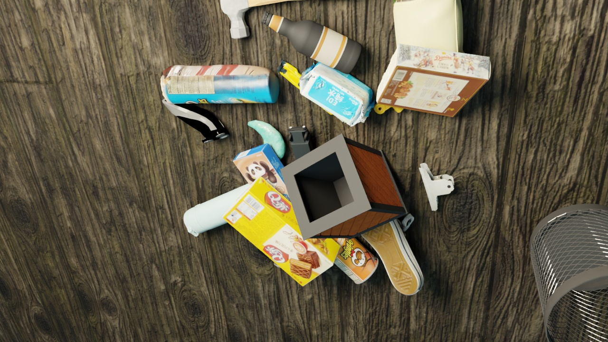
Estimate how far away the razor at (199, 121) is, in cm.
93.7
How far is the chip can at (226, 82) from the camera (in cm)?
87.2
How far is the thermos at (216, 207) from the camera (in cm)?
101.3
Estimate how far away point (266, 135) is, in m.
0.914
